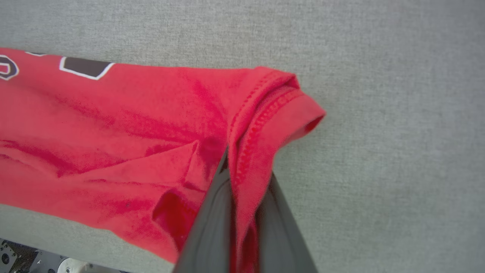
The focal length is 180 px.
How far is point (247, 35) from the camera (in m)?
0.133
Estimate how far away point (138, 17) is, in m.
0.137
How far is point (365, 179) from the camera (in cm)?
12.9
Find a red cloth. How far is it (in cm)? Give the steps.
Location: (116, 135)
Opposite edges: (150, 251), (163, 67)
Apparent size = sqrt((163 - 150)^2 + (251 - 67)^2) = 184 px
Actual size ≈ 14.1 cm
Distance from the camera = focal length * actual size / apparent size = 180 * 14.1 / 184 = 13.8 cm
